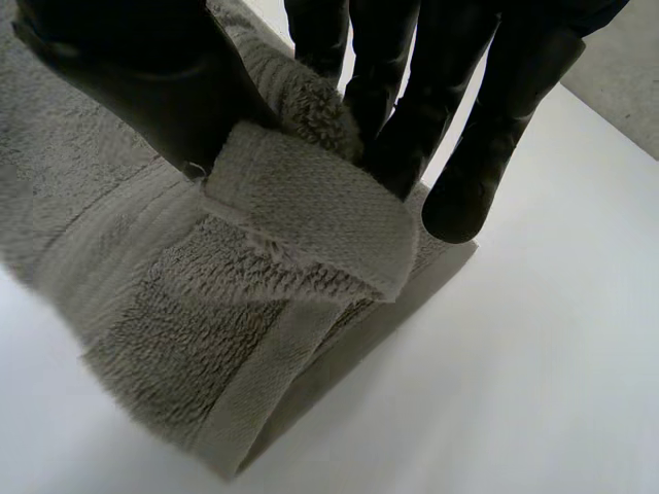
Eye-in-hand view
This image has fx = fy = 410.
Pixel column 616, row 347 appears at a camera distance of 27.7 centimetres.
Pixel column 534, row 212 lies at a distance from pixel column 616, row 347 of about 11.7 centimetres.
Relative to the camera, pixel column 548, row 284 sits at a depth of 28.7 centimetres.
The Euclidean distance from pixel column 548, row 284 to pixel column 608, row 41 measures 39.1 centimetres.
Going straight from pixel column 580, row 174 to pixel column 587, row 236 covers 9.7 centimetres.
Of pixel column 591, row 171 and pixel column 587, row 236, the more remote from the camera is pixel column 591, row 171.
